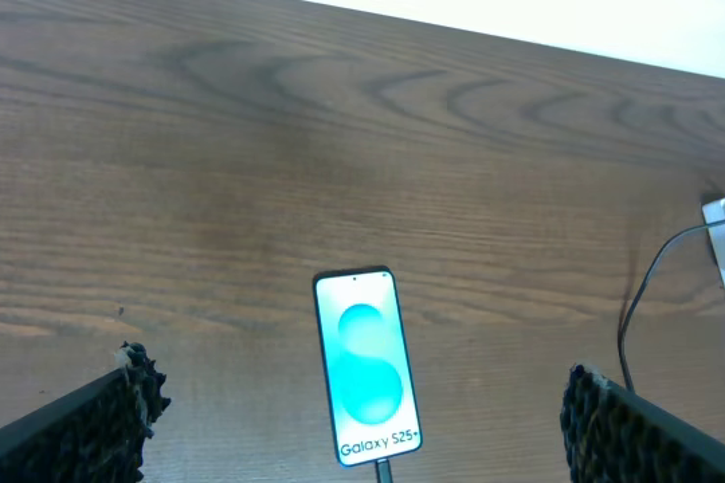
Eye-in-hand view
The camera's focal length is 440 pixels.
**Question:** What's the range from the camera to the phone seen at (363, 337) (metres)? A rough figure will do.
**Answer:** I'd say 0.38 m.

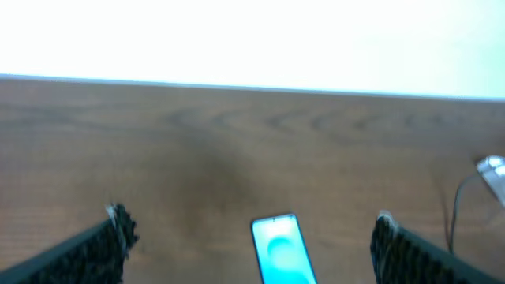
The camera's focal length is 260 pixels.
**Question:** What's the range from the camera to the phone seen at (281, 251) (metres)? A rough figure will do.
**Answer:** I'd say 0.37 m.

